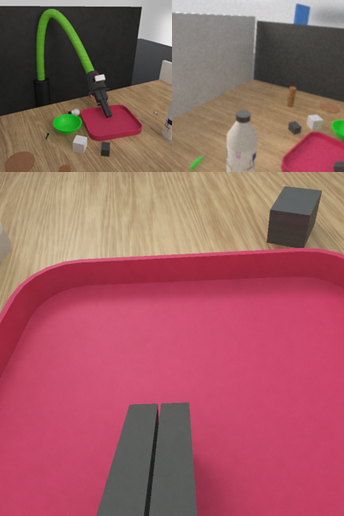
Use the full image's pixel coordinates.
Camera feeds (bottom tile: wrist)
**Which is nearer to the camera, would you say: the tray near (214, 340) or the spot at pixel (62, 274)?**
the tray near (214, 340)

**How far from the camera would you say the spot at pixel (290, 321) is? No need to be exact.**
approximately 19cm

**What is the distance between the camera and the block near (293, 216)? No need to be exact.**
approximately 22cm

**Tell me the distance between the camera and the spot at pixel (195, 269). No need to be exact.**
approximately 21cm

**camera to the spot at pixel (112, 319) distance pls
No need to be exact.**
approximately 20cm

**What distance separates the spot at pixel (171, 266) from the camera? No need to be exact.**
approximately 21cm

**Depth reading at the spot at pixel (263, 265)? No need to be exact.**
approximately 21cm

